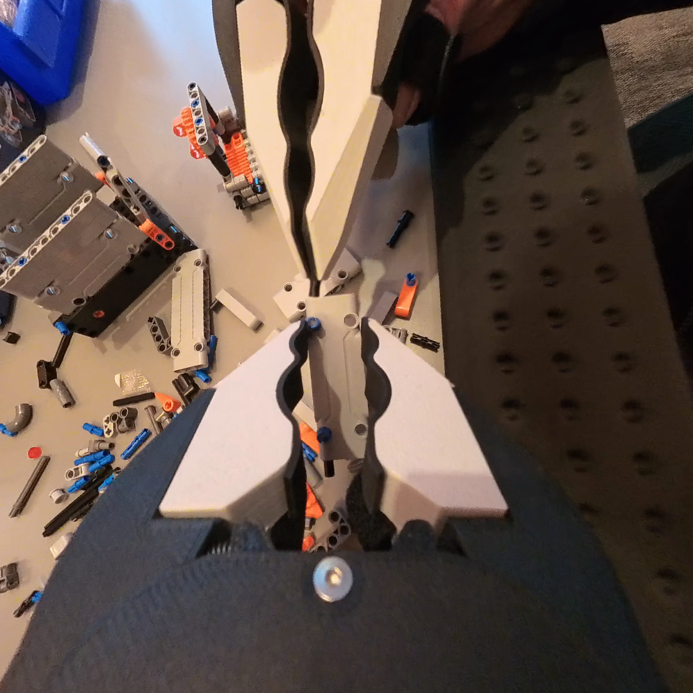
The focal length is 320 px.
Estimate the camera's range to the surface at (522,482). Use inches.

2.7 inches

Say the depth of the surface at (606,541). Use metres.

0.130 metres

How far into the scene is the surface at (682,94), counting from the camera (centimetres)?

93.1 centimetres

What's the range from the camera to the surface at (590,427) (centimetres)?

14.2 centimetres

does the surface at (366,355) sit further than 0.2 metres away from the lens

no

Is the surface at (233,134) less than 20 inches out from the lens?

yes

